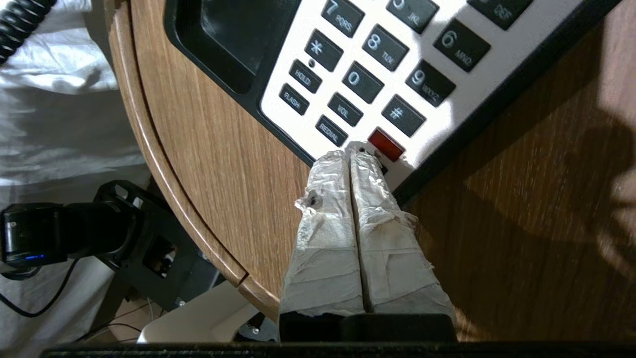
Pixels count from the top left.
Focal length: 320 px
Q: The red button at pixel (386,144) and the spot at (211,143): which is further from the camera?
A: My answer is the spot at (211,143).
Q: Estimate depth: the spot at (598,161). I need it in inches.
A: Maybe 5.1 inches.
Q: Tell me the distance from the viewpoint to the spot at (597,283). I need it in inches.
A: About 5.7 inches from the camera.
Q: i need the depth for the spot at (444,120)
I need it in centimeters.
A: Around 11.4 centimeters.
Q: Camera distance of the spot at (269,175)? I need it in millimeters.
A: That's 206 millimeters.
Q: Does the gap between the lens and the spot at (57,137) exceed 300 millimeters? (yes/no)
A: yes
